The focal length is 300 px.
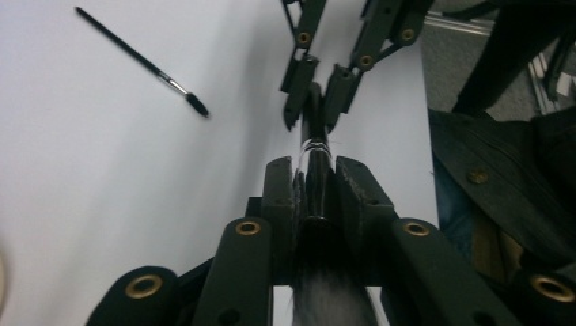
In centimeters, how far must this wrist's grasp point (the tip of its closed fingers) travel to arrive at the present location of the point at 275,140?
11.8

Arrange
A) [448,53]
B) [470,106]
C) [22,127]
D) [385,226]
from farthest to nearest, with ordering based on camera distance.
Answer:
[448,53] → [470,106] → [22,127] → [385,226]

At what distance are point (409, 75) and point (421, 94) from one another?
0.022 m

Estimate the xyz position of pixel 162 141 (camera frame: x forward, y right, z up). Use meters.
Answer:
(0.219, -0.093, 0.015)

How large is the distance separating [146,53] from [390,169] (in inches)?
8.95

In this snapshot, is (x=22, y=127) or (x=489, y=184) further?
(x=489, y=184)

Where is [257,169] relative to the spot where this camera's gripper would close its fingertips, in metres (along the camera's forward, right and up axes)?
(0.103, -0.032, 0.002)

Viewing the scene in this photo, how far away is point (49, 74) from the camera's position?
0.780ft

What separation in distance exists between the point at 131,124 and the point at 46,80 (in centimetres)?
8.4

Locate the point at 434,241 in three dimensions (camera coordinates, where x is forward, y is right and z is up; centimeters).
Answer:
(6.5, 3.3, -1.8)

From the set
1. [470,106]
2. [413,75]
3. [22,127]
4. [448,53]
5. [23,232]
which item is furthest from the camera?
[448,53]

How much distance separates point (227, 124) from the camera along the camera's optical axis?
0.230 m

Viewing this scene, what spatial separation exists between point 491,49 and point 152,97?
419 mm

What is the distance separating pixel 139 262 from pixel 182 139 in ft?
0.296

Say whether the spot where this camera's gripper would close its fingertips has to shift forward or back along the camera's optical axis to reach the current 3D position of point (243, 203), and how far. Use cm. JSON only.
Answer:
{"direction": "forward", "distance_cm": 9.0}

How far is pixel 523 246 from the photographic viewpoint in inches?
9.99

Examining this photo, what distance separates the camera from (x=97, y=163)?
0.680 feet

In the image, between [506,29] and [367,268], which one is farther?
[506,29]

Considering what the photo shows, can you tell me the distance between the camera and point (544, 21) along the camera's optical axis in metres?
0.321

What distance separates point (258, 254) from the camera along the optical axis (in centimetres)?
6.3

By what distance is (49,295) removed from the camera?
17.0cm

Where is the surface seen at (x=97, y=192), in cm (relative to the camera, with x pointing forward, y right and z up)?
(19.9, -12.9, -2.0)

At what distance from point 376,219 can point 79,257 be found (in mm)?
189

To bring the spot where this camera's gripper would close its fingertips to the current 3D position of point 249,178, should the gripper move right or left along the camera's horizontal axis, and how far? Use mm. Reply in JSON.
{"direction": "left", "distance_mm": 38}

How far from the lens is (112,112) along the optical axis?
0.743ft

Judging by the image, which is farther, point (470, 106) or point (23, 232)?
point (470, 106)

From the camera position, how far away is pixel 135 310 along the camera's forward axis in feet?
0.168
